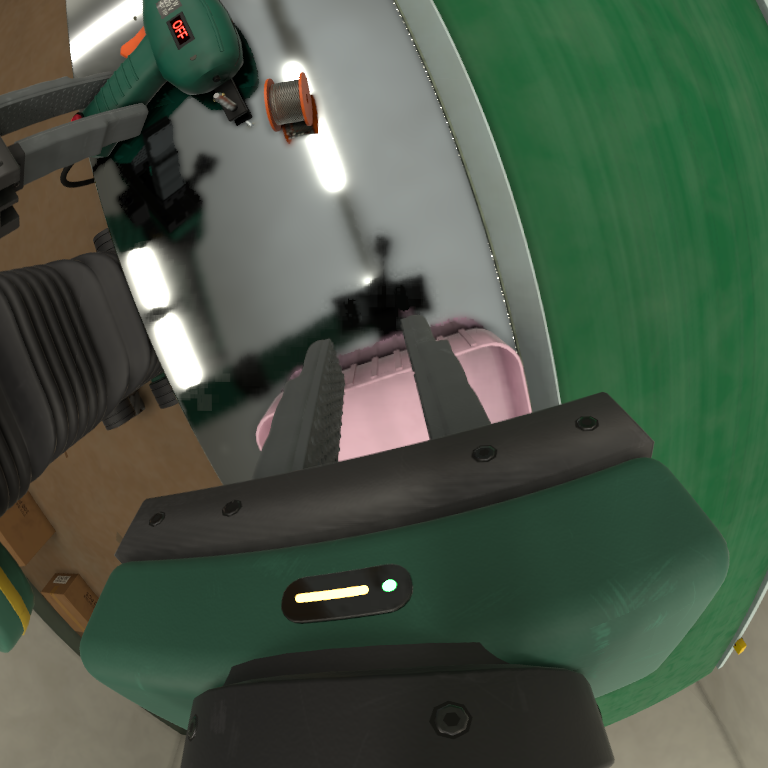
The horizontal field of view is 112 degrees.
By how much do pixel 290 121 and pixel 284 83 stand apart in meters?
0.025

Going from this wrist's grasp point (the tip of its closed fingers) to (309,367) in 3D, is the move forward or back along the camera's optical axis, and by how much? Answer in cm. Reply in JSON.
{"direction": "back", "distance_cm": 3.1}

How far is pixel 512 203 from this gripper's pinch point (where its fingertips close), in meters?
0.126

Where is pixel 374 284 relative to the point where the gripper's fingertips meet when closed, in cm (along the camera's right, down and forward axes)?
(0.0, -4.9, 6.3)

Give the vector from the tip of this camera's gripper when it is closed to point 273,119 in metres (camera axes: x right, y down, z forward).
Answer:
(-0.060, -0.141, 0.004)

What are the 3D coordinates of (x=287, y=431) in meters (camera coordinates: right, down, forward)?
(-0.029, 0.014, 0.114)

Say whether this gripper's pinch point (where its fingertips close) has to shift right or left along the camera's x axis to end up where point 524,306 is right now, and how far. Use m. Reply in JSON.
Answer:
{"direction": "right", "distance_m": 0.097}

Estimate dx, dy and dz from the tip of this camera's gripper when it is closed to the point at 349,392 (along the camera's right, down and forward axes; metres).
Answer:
(-0.018, 0.022, 0.086)

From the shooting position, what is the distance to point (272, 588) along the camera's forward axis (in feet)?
0.171

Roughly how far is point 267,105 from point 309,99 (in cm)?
3.5

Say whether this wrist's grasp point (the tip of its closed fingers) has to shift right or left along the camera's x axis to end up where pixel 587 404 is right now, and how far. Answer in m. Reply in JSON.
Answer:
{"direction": "right", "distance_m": 0.046}

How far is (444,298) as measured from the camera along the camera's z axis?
0.825 feet

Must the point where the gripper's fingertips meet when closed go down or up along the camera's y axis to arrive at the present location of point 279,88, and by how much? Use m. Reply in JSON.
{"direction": "up", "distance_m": 0.155}

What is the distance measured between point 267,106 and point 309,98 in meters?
0.035

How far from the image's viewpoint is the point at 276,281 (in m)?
0.247

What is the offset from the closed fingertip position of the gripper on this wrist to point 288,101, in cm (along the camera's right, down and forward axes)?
(-4.9, -14.6, -0.5)

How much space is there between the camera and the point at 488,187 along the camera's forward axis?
0.216 m

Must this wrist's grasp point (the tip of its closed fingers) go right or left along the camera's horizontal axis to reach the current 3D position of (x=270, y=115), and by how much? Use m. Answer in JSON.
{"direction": "left", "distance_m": 0.060}

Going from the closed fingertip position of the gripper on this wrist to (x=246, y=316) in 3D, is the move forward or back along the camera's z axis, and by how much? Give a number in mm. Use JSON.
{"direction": "forward", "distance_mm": 69}

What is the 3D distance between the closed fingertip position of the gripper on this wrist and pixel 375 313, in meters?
0.076
